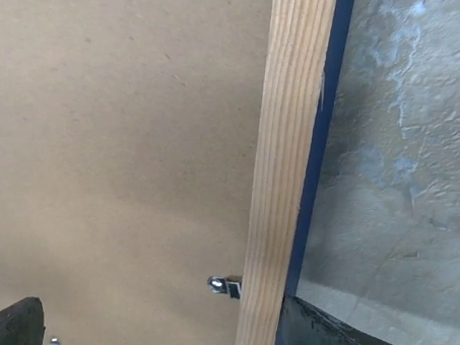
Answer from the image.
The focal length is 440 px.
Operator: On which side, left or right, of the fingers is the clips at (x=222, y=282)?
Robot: Should be right.
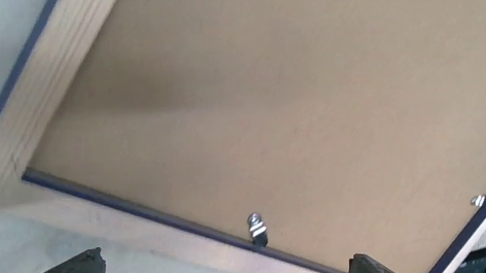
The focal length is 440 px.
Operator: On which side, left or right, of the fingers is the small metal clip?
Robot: Should be right.
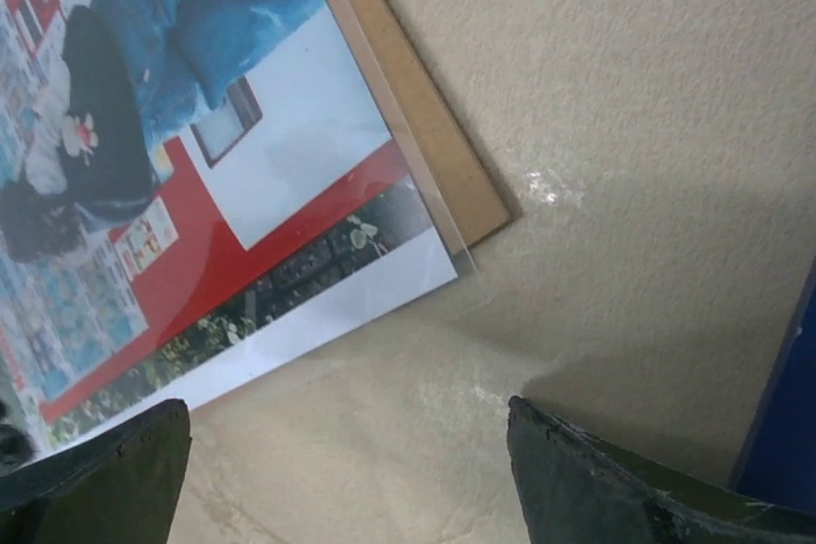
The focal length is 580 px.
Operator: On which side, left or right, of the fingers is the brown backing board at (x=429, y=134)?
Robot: Should be right.
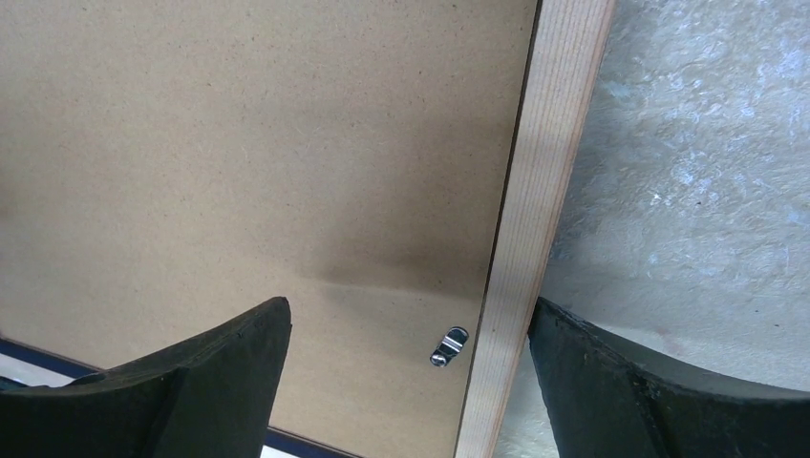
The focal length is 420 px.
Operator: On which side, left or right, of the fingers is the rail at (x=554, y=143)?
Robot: Should be right.
